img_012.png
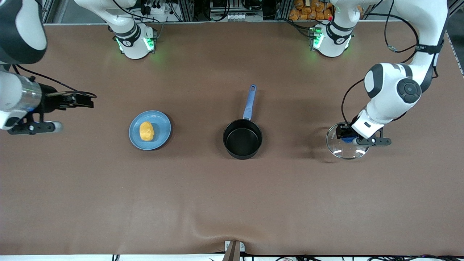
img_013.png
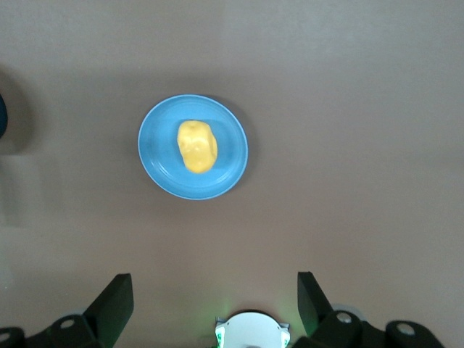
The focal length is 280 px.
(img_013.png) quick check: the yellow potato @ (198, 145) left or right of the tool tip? Confirmed: left.
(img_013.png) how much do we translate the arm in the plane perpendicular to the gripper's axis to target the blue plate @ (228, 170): Jog 0.5cm right and 2.7cm up.
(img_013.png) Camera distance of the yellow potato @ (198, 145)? Maybe 46.5cm.
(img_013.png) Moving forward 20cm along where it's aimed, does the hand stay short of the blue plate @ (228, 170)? Yes
